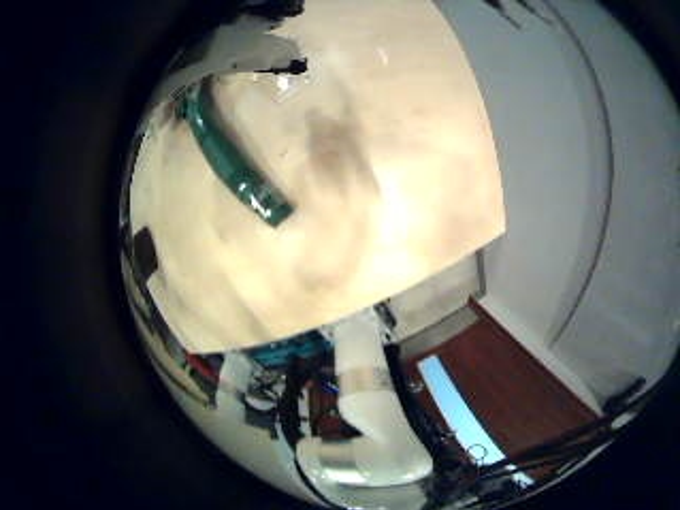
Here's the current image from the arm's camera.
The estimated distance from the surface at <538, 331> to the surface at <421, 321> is 98 centimeters.
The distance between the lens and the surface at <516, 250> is 51 centimeters.
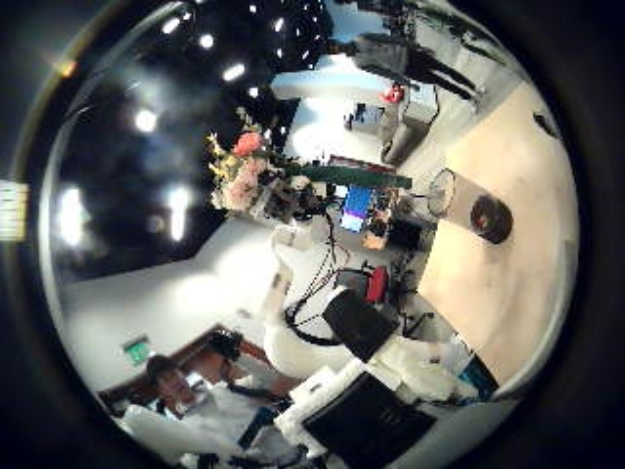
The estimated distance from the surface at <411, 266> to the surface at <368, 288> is 70 centimeters.
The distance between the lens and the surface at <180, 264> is 212 centimeters.
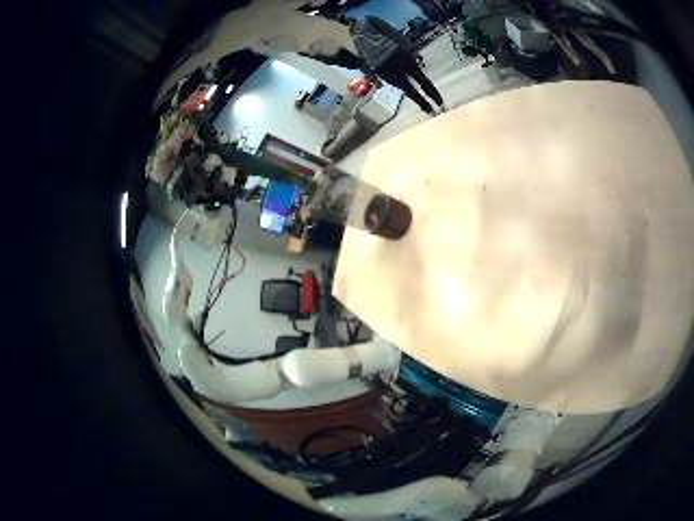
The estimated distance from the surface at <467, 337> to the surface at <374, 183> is 63 centimeters.
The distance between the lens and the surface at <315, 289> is 154 centimeters.
